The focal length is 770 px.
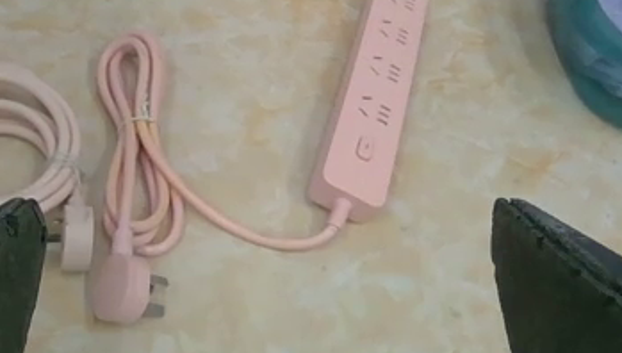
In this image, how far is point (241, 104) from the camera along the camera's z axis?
1.759ft

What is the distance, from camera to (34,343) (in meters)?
0.406

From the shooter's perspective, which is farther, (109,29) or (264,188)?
(109,29)

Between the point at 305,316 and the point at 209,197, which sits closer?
the point at 305,316

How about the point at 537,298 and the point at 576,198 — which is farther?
the point at 576,198

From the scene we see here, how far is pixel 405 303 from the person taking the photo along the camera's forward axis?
46.9 centimetres

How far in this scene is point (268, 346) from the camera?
0.433 metres

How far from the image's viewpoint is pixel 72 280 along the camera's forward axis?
431 mm

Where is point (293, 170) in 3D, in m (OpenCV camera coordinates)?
(-0.013, -0.005, 0.511)

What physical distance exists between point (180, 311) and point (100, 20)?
24.1cm

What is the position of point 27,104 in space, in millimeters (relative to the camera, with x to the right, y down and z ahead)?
(-180, -46, 475)

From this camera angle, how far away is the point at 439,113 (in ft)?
1.876

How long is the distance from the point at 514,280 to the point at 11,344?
8.8 centimetres

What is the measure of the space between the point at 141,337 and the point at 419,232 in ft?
0.618

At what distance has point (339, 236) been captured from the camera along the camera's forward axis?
1.599 feet

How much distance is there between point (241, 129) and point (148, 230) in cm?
11.1

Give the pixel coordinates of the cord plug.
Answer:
[122, 293]

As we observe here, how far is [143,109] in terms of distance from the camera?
1.587ft
